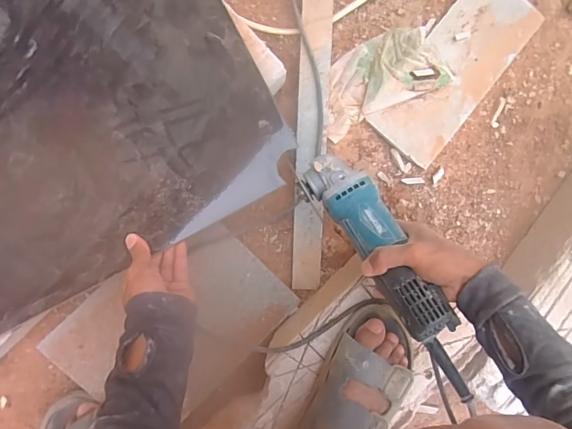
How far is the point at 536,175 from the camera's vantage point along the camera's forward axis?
2.048ft

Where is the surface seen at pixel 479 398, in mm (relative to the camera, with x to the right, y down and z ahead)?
(271, 257, 541)

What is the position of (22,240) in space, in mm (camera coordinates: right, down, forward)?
(-310, 31, 496)

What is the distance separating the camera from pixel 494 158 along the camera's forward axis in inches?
24.34

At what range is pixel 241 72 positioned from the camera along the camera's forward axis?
49.1 centimetres

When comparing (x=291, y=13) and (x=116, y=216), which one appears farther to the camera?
(x=291, y=13)

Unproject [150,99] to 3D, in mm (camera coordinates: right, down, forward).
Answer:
(-162, -138, 495)

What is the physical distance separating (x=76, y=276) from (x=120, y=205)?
0.097m

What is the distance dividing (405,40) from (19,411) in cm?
78.1

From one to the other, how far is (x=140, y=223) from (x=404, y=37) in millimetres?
461

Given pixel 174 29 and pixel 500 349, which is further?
pixel 174 29

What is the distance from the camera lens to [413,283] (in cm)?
40.8

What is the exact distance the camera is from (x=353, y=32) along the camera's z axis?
1.962ft

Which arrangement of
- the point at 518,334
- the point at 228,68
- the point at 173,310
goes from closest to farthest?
the point at 518,334 < the point at 173,310 < the point at 228,68

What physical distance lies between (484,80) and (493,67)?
0.024 meters

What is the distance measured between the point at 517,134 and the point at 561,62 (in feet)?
0.467

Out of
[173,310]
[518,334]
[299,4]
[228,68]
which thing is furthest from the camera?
[299,4]

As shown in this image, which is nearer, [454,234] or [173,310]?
[173,310]

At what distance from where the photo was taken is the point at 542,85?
2.022 feet

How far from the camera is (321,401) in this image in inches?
18.80

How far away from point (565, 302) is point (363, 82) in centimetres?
42.4

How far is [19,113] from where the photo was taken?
500 mm

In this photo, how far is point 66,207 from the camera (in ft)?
1.626
